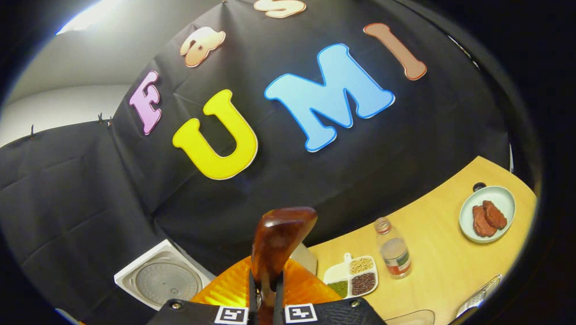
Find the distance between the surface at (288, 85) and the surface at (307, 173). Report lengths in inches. 13.8
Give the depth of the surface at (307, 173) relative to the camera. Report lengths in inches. 25.2
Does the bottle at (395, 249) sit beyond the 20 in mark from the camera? no
